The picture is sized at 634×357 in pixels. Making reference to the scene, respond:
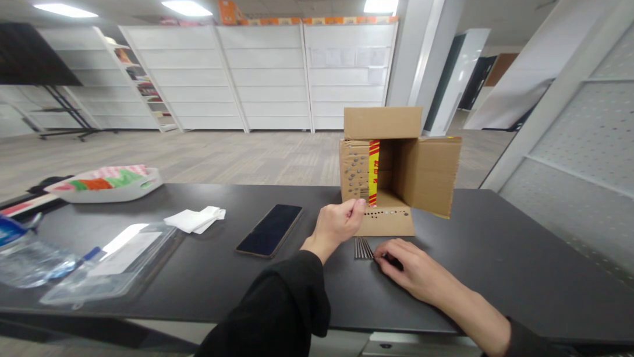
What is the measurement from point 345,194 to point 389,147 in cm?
23.9

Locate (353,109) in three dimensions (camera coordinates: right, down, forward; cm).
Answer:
(7.0, -17.3, 33.3)

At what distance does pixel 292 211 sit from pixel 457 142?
0.390 metres

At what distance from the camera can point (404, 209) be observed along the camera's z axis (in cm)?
39.9

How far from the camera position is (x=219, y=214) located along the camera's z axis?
1.583ft

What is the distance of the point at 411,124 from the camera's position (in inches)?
12.87

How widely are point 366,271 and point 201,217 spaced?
0.392 m

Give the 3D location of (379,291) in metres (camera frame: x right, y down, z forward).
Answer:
(0.101, 0.240, 0.295)

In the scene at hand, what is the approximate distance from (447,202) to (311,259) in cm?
27.3

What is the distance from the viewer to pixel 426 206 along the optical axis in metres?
0.355

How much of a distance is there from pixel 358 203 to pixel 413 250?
0.125 meters

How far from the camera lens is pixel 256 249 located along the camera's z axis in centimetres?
37.2

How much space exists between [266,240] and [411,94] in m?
3.174

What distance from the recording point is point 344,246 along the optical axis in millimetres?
371

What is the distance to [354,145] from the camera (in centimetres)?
35.8

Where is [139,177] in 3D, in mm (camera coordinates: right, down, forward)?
(-522, -5, 601)

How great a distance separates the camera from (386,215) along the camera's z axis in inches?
15.57

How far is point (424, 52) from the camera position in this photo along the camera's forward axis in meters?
2.132
